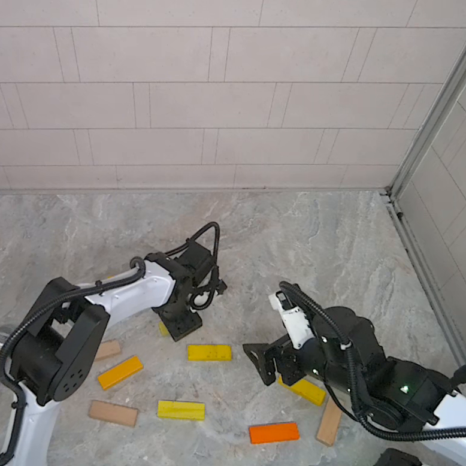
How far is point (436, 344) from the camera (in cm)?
94.6
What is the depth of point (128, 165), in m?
1.20
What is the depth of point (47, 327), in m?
0.56
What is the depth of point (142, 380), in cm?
89.2
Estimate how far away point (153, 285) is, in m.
0.65
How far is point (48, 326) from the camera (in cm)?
57.2
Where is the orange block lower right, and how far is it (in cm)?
(287, 431), 83.9 cm
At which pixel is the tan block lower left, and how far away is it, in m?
(114, 414), 0.841 m
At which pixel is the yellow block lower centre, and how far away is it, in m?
(178, 411), 0.847 m
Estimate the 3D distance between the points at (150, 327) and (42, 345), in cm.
45.0
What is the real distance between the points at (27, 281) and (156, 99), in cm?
53.0
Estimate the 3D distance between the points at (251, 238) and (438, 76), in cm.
56.6
